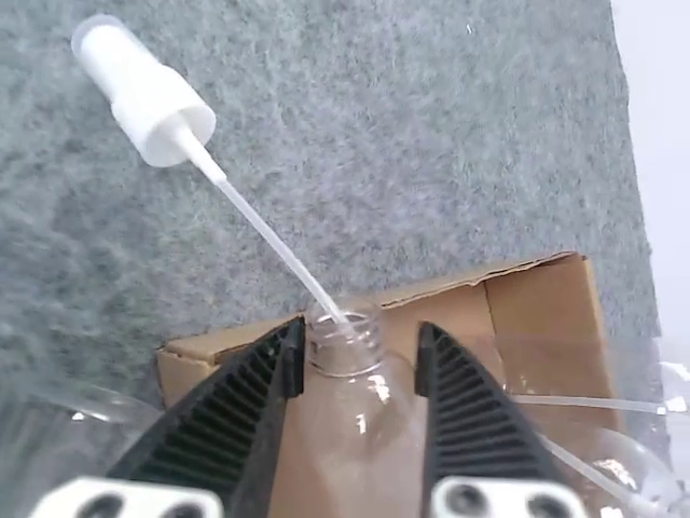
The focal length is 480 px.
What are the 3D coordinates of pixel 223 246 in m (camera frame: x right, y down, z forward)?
(-0.044, -0.004, 0.161)

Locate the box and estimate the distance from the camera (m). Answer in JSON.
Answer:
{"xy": [538, 286], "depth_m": 0.206}

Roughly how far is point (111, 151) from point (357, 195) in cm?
8.9

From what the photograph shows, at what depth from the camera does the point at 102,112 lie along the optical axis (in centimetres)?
14.5

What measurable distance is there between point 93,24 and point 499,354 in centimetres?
20.1

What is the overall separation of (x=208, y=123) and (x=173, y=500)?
0.340 feet

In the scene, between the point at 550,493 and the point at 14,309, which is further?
the point at 14,309

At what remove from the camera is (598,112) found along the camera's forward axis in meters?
0.307

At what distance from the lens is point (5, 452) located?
123 millimetres

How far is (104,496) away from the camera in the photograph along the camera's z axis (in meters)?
0.063

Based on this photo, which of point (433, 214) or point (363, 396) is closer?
point (363, 396)

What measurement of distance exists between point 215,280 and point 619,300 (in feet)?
0.828

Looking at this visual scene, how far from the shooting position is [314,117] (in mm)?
187

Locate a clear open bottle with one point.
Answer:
(348,343)

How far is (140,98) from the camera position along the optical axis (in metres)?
0.127

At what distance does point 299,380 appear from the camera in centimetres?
11.7

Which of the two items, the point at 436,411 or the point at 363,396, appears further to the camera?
the point at 363,396

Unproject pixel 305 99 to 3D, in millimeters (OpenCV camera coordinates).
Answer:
(-19, -61, 186)

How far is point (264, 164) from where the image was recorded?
173 millimetres
